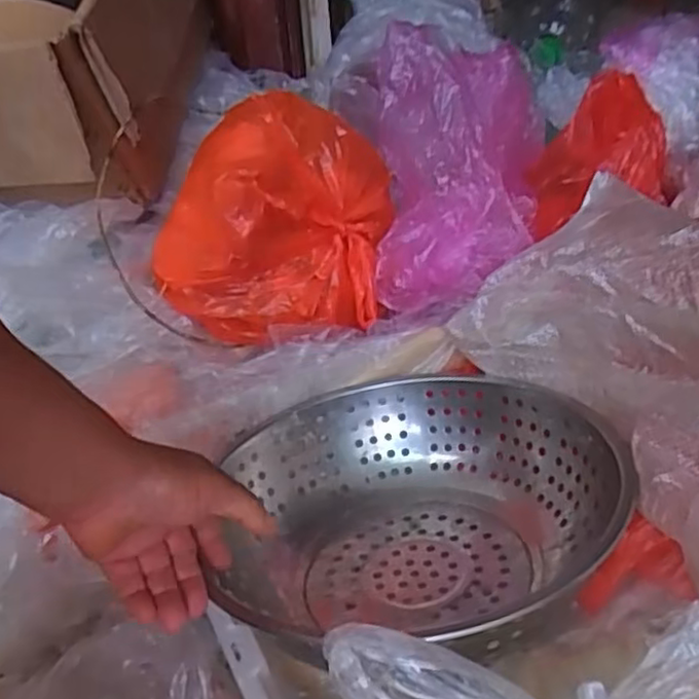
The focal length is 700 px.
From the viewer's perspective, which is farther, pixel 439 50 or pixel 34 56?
pixel 439 50

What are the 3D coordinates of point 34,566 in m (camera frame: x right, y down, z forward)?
(-0.279, 0.193, 0.623)

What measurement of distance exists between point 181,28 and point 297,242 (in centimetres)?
36.5

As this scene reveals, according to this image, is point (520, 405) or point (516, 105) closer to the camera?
point (520, 405)

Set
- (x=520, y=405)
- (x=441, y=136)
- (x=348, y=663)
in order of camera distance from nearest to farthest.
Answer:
(x=348, y=663), (x=520, y=405), (x=441, y=136)

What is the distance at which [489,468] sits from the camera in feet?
2.16

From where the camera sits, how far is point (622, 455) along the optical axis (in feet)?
1.66

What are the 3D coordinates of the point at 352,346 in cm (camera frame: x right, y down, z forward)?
(0.3, -0.3, 69.3)

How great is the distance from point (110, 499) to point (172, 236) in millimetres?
395

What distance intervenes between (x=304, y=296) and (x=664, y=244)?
0.33m

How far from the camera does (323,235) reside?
70.7cm

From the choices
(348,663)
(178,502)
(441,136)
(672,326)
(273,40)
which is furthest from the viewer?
(273,40)

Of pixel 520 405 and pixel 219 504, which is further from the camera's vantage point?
pixel 520 405

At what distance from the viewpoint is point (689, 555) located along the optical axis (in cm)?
41.7

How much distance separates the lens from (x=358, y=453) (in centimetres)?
68.6

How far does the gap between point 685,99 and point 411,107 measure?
34.6 cm

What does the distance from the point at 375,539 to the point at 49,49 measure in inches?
20.99

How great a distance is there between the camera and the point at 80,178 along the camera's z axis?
72.4 cm

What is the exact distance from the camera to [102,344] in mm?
727

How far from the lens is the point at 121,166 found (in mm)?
760

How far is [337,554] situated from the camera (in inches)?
24.17

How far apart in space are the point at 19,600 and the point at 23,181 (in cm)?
41.8

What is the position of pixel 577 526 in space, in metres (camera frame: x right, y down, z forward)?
(0.180, 0.140, 0.556)
